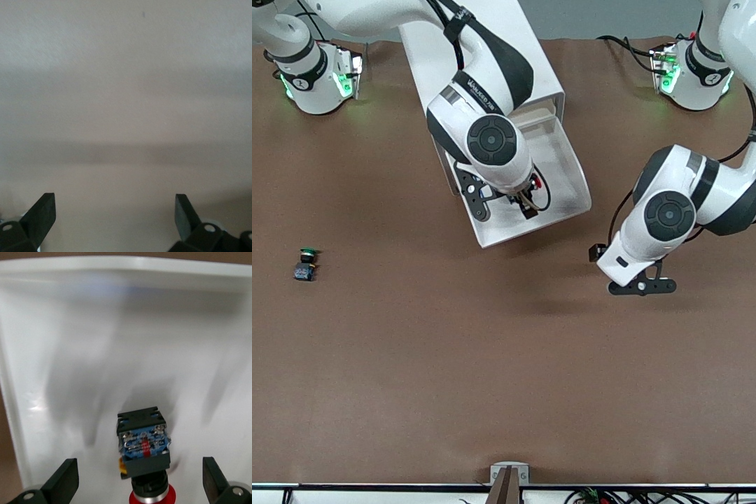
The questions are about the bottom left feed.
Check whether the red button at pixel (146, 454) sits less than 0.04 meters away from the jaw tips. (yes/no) yes
